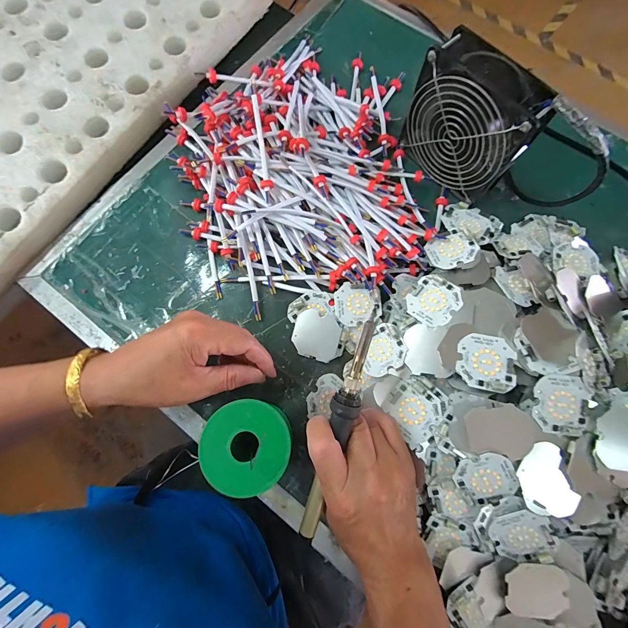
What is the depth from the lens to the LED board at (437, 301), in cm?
30.9
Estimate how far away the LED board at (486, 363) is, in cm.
27.6
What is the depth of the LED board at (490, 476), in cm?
26.6
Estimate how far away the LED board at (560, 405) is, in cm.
26.0
